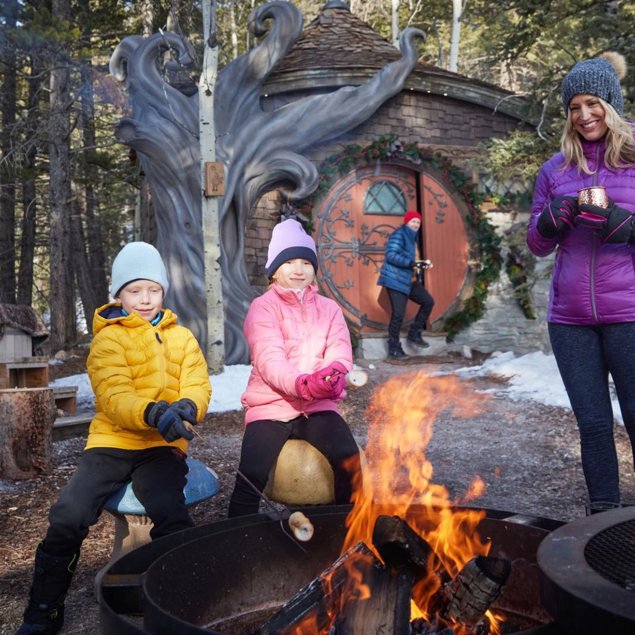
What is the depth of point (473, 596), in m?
2.082
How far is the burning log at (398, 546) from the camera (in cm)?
217.2
